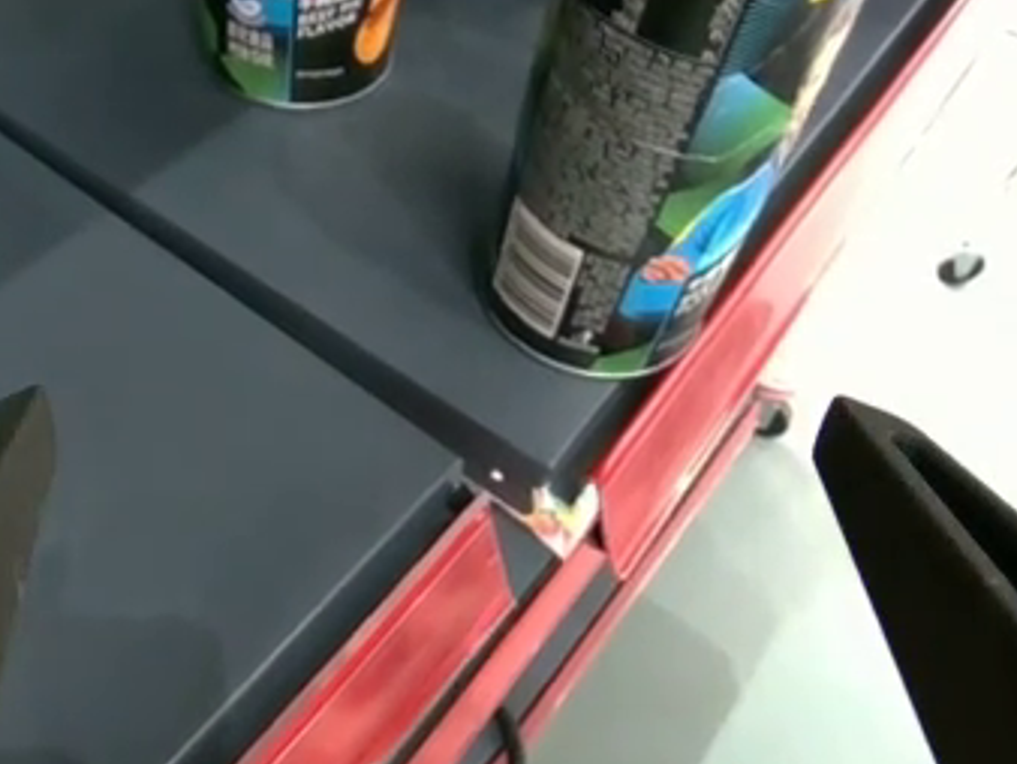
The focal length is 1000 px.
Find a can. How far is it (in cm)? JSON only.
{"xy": [708, 4], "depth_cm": 19.7}
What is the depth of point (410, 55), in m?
0.356
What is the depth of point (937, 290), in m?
1.618
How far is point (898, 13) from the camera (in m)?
0.400
